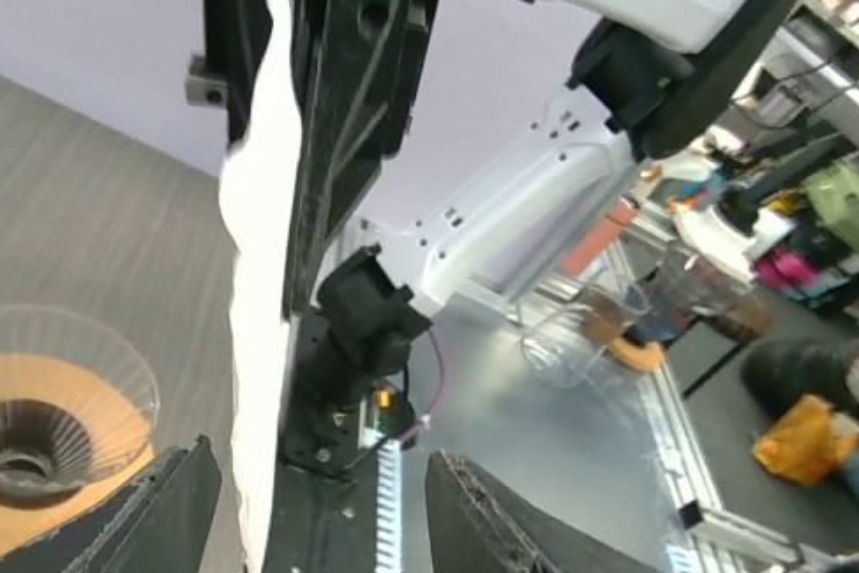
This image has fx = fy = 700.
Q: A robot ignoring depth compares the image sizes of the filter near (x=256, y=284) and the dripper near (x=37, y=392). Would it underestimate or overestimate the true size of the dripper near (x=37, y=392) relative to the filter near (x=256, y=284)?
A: Underestimate
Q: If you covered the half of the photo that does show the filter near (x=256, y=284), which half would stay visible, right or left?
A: Right
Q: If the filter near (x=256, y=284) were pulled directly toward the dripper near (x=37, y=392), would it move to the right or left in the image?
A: Left
